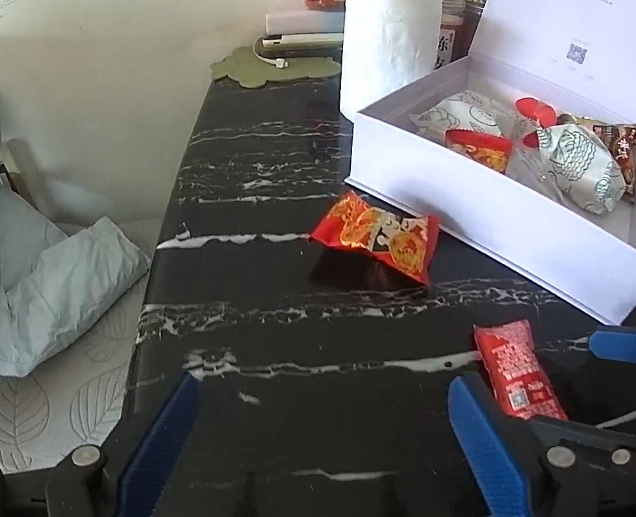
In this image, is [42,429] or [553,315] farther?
[42,429]

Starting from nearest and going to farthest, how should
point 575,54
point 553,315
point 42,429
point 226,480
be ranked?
point 226,480, point 553,315, point 575,54, point 42,429

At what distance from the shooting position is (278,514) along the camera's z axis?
0.145 m

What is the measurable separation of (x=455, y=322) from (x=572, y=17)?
0.354m

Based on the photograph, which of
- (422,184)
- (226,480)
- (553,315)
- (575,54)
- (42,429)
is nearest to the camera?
(226,480)

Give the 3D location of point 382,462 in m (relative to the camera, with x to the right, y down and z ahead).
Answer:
(0.029, 0.092, 0.162)

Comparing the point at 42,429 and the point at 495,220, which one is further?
the point at 42,429

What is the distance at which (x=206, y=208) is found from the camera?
0.279 m

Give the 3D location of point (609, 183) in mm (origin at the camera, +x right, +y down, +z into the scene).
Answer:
(218, -58, 238)

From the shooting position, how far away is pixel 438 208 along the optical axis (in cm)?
25.6

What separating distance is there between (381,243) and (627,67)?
33.5 centimetres

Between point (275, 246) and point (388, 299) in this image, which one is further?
point (275, 246)

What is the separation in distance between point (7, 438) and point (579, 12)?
864mm

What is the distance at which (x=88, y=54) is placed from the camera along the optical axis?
49.7cm

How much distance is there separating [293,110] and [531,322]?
294mm

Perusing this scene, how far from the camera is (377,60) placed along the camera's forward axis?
1.020ft

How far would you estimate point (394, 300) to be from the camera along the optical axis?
0.735ft

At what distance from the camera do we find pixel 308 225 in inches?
10.45

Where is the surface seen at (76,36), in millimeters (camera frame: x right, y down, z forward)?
(-379, -349, 470)

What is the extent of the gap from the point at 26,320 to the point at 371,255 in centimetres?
51.9

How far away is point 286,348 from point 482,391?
0.396ft

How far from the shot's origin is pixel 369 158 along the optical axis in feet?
0.890

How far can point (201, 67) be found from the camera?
54.9 centimetres
